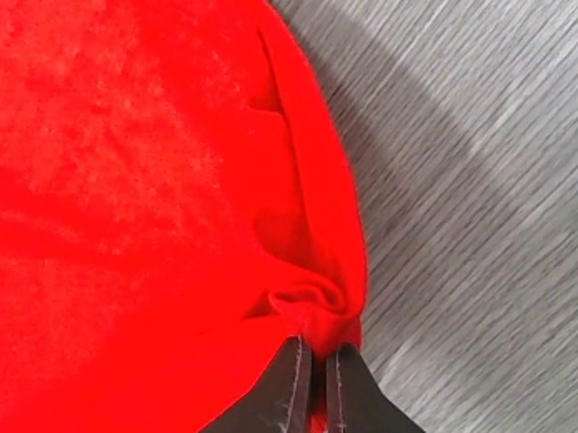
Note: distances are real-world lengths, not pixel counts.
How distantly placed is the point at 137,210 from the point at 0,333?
4.57 inches

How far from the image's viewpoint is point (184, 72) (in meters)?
0.262

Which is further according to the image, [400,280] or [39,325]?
[39,325]

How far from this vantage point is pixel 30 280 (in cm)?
31.7

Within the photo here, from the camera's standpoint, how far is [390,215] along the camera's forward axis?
223mm

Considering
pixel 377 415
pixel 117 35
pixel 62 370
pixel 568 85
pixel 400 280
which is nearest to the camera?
pixel 377 415

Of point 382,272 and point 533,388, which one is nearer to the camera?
point 533,388

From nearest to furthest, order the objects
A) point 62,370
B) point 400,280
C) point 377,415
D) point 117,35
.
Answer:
point 377,415
point 400,280
point 117,35
point 62,370

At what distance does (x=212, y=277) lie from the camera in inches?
9.93

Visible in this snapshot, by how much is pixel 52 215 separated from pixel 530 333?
214mm

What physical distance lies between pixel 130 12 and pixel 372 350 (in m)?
0.167

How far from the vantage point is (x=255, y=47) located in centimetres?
24.4

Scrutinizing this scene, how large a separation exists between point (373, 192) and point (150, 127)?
9.9 centimetres

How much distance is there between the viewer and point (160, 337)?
0.268 metres

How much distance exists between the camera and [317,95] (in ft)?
0.760

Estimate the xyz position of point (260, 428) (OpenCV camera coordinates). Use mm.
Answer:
(-4, 30, 91)

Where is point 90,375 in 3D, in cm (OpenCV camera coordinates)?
(-9.0, 7.2, 29.6)

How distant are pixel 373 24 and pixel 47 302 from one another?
0.648 ft

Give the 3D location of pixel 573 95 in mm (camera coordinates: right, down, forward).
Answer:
(84, -36, 191)

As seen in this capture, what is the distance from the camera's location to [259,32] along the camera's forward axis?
244 mm

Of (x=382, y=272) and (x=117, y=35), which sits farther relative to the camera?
(x=117, y=35)

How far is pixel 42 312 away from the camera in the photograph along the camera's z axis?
314mm

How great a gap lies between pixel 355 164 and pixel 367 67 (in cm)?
3.3
